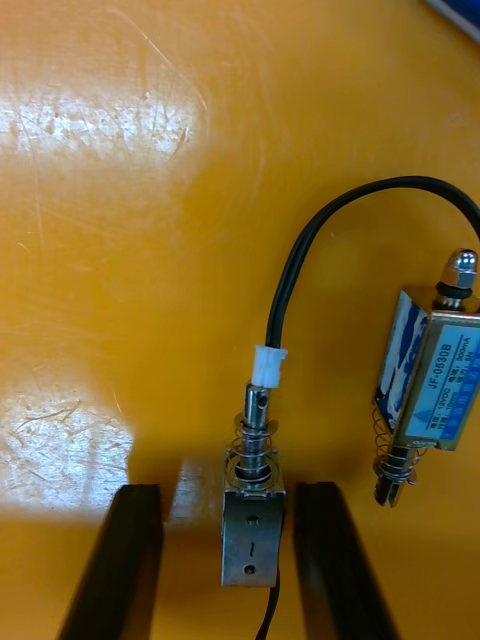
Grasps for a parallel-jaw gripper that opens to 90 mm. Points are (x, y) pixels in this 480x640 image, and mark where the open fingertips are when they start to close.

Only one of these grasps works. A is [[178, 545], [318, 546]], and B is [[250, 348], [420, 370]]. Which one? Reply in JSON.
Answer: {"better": "A", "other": "blocked"}

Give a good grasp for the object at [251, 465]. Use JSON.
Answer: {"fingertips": [[174, 474], [327, 490]]}

